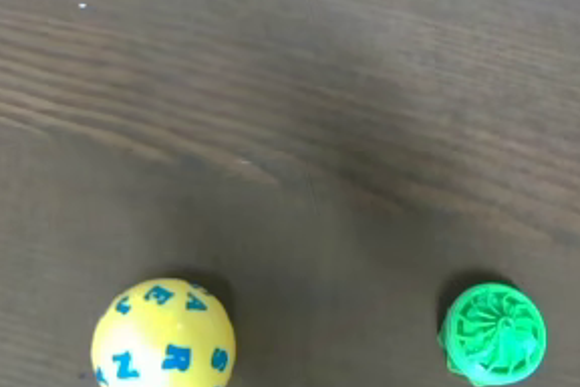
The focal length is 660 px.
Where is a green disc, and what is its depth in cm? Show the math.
Position in the image: (492, 329)
Endpoints: (477, 285), (507, 383)
Apparent size = √((507 - 477)² + (383 - 285)²) = 102 px
Physical size ≈ 5.1 cm
Depth = focal length × physical size / apparent size = 660 × 5.1 / 102 = 33.0 cm
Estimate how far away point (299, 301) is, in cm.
35.5
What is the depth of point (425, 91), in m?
0.407
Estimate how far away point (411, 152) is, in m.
0.392
